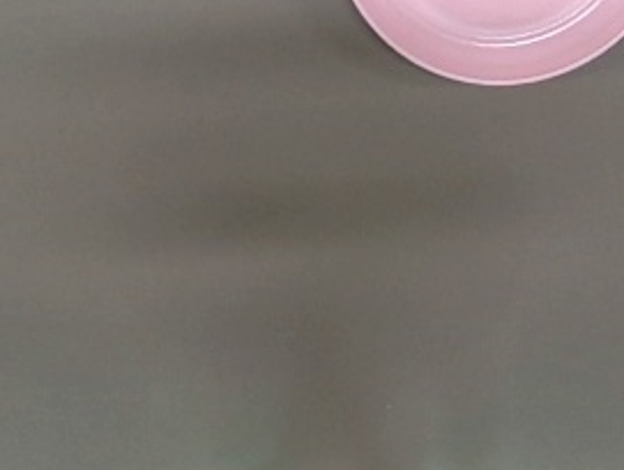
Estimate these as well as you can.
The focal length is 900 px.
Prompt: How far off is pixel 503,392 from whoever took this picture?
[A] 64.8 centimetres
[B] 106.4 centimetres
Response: [A] 64.8 centimetres

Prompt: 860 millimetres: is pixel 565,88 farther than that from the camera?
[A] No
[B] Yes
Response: [A] No

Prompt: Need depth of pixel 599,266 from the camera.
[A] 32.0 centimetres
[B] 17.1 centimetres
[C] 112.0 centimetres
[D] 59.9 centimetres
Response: [D] 59.9 centimetres

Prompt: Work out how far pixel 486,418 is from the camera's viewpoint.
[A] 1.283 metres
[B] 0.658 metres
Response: [B] 0.658 metres

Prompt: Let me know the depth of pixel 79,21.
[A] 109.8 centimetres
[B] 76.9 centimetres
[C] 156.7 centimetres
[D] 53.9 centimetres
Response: [D] 53.9 centimetres

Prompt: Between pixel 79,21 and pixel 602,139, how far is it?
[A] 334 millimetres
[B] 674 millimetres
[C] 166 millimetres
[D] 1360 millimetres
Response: [A] 334 millimetres

